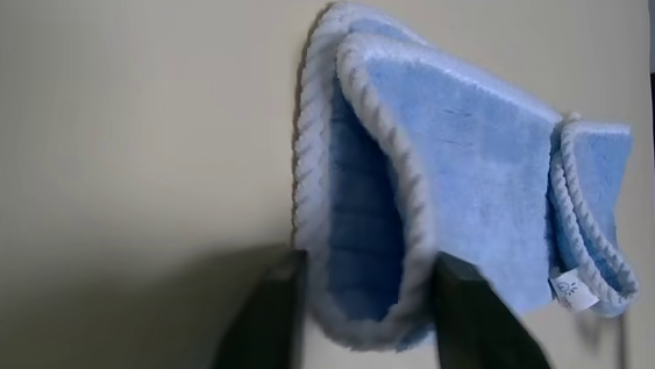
Input: Figure out the length of the small white loop tag. No need to be exact.
Output: 1 inch
Input: From the camera, how far is the small white loop tag? No need to be exact.
Output: 10 inches
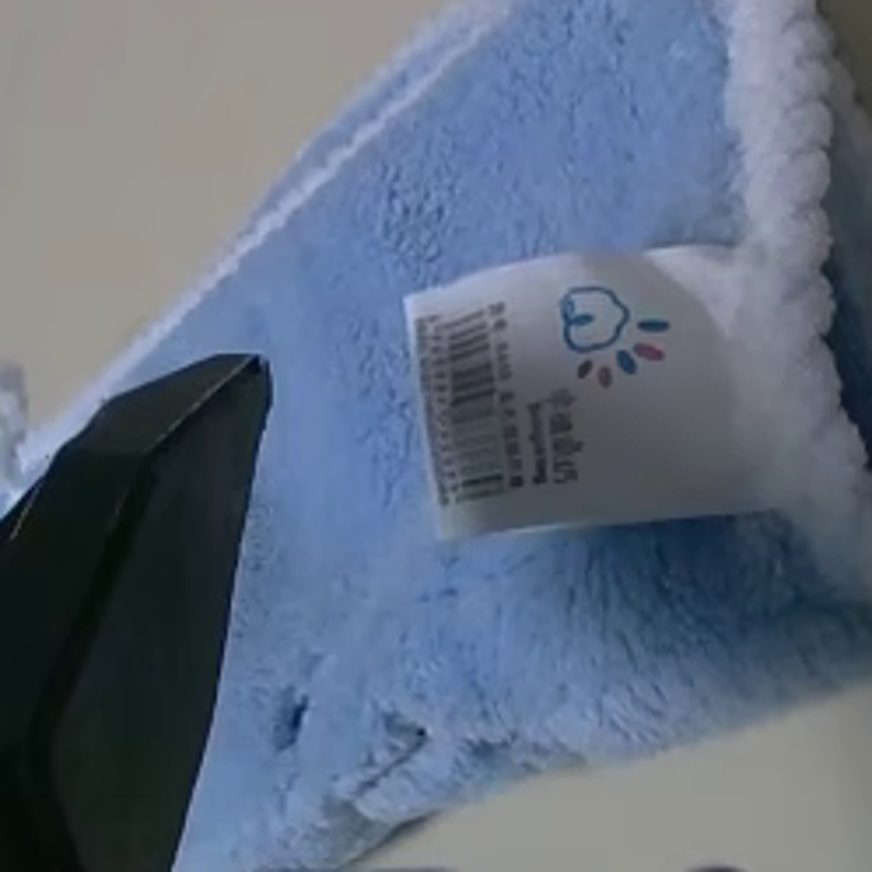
Input: From the camera, how far is the white printed label? No need to be exact.
Output: 4 inches
